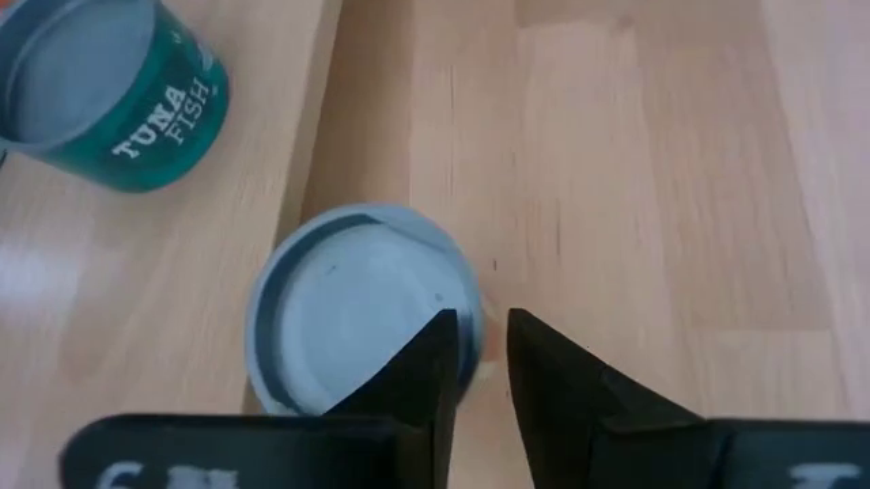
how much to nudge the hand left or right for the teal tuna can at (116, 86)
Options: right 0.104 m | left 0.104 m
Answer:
left 0.104 m
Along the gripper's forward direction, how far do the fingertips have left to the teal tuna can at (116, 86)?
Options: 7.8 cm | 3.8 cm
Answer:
3.8 cm
